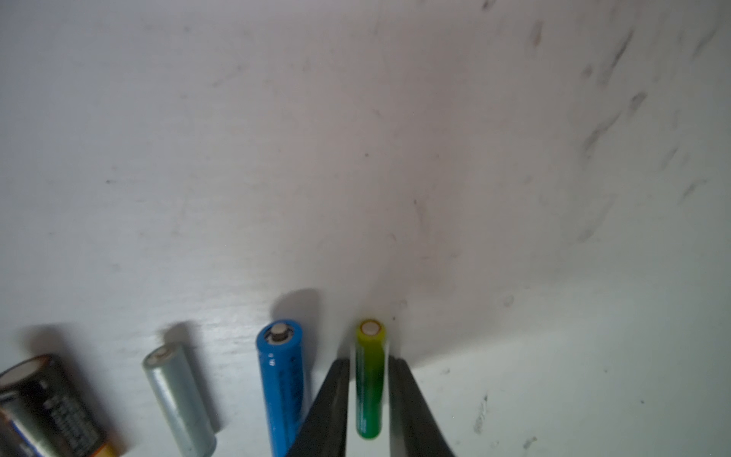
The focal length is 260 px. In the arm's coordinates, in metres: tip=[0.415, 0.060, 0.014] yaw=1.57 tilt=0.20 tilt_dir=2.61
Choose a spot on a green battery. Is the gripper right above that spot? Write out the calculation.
Green battery: pixel (371, 330)
Where the gripper would land: (366, 373)
Gap right in the image ≈ 0.000 m
Gap up in the image ≈ 0.022 m
Image right, in the arm's axes = (cos(yaw), sin(yaw)) = (cos(1.57), sin(1.57)) = (0.001, 1.000)
Image up, in the arm's axes = (-sin(yaw), cos(yaw)) = (-1.000, 0.001)
Move = gap right × image right + gap up × image up = 0.000 × (0.001, 1.000) + 0.022 × (-1.000, 0.001) = (-0.022, 0.000) m
Goal = tip + move = (0.415, 0.060) + (-0.022, 0.000) = (0.393, 0.060) m
Length of the move = √((-0.022)² + 0.000²) = 0.022 m
Lined up (within 0.02 m)? 0.022 ≥ 0.02, so no
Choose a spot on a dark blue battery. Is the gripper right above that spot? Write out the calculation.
Dark blue battery: pixel (280, 337)
Where the gripper would land: (366, 373)
Gap right in the image ≈ -0.028 m
Gap up in the image ≈ 0.023 m
Image right, in the arm's axes = (cos(yaw), sin(yaw)) = (cos(1.57), sin(1.57)) = (0.001, 1.000)
Image up, in the arm's axes = (-sin(yaw), cos(yaw)) = (-1.000, 0.001)
Move = gap right × image right + gap up × image up = -0.028 × (0.001, 1.000) + 0.023 × (-1.000, 0.001) = (-0.023, -0.028) m
Goal = tip + move = (0.415, 0.060) + (-0.023, -0.028) = (0.392, 0.032) m
Length of the move = √((-0.023)² + (-0.028)²) = 0.036 m
Lined up (within 0.02 m)? 0.036 ≥ 0.02, so no
